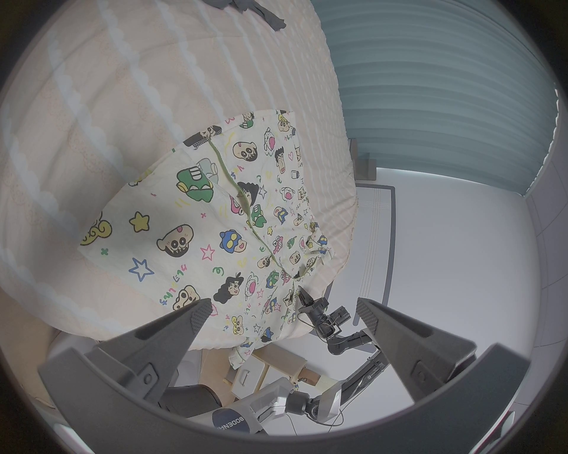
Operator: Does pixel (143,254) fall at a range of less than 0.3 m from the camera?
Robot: yes
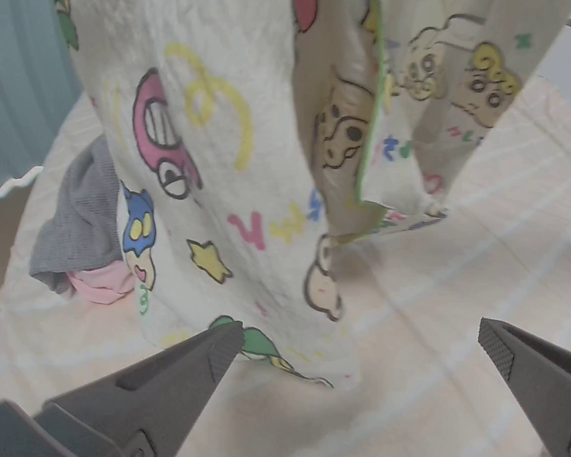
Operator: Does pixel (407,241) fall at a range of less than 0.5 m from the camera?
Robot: yes
